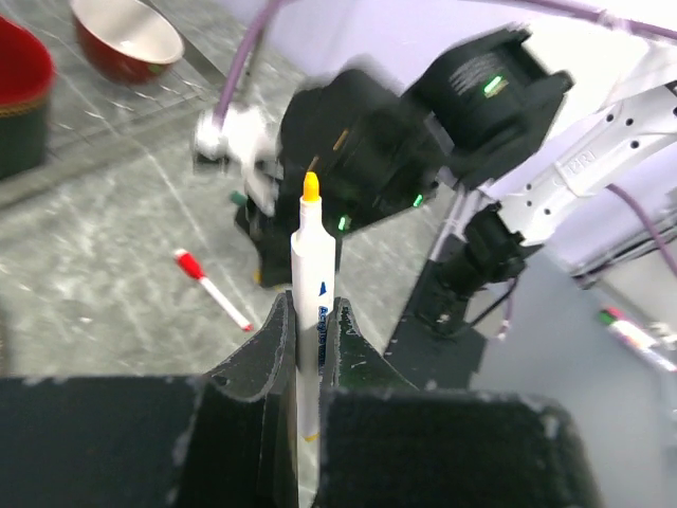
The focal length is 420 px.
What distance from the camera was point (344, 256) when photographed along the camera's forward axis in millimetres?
549

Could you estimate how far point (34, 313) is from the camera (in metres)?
0.34

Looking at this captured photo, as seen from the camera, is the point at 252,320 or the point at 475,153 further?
the point at 252,320

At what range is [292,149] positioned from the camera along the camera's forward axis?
237 mm

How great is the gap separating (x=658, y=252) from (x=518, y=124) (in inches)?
31.18

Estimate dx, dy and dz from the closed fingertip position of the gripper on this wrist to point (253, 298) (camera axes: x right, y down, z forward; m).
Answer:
(-0.085, 0.028, 0.299)

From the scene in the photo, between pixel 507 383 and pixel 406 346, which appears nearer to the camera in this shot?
pixel 406 346

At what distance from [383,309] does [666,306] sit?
723 millimetres

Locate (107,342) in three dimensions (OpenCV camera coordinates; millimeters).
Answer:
(-200, 74, 357)

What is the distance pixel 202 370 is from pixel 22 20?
19.91 inches

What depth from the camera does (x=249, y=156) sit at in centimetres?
29.2

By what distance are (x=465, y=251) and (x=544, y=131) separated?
1.065 feet

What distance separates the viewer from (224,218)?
493mm

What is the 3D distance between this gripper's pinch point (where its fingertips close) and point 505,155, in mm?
163

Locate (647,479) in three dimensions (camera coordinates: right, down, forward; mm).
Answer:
(438, 314, 578)

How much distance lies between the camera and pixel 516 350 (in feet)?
1.97

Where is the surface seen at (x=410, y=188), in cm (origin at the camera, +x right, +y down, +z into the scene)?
(4.9, -4.5, 27.5)

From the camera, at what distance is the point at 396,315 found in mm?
532

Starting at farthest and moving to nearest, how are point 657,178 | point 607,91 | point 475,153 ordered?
1. point 657,178
2. point 607,91
3. point 475,153

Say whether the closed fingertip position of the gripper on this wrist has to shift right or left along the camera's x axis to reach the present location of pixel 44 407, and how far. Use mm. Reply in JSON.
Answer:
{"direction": "left", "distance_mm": 17}

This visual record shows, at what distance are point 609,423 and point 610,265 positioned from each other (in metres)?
0.29

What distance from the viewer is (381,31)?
725mm

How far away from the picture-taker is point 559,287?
759mm

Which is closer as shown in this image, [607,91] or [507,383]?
[607,91]

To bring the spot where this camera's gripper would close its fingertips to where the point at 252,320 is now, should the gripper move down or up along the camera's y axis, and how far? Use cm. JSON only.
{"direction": "down", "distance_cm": 4.9}

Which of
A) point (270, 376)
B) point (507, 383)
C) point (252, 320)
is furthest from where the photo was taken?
point (507, 383)

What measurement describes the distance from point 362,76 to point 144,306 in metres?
0.30
